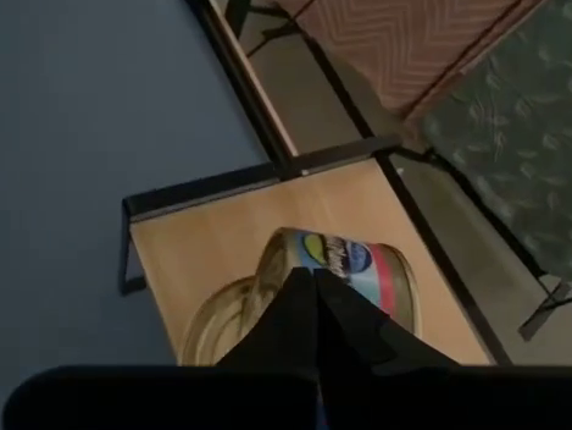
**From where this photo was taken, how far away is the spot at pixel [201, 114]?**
about 0.466 m

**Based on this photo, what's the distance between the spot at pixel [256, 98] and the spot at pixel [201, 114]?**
about 0.069 m

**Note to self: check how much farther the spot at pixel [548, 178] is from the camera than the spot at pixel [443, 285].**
about 1.201 m

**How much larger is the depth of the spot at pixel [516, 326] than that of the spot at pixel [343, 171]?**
about 1.329 m

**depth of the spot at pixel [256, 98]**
about 0.480 m

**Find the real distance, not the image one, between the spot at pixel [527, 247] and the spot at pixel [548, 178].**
about 0.317 m

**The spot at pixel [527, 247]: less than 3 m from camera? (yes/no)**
yes

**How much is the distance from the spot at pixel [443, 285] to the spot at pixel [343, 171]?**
about 0.110 m

